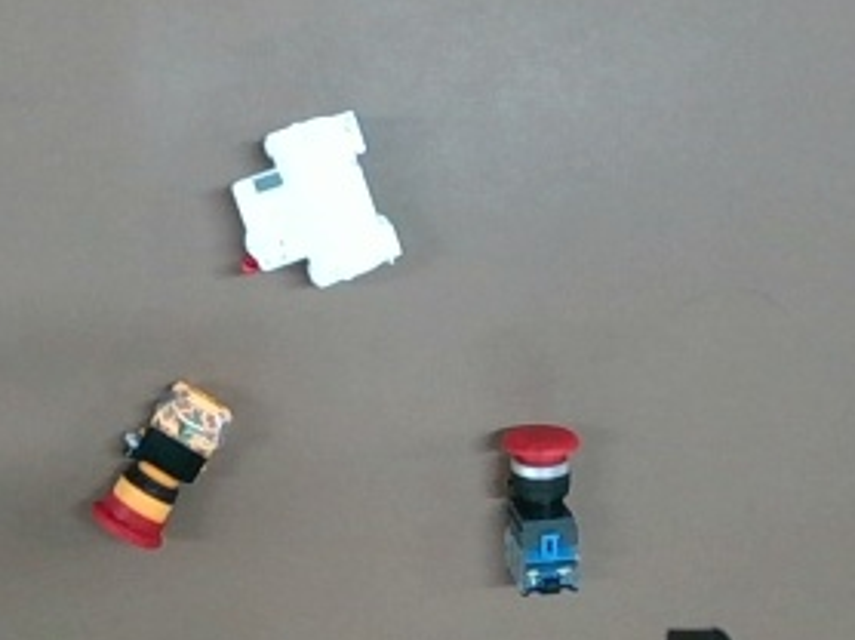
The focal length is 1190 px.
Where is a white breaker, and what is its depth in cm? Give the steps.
Position in the image: (318, 201)
Edge pixels: (282, 130), (334, 282)
Apparent size = sqrt((334 - 282)**2 + (282 - 130)**2) = 161 px
Real size ~ 7.6 cm
Depth = focal length * real size / apparent size = 1190 * 7.6 / 161 = 56.2 cm
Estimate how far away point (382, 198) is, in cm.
60.2
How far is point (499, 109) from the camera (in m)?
0.607
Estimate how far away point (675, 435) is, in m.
0.623
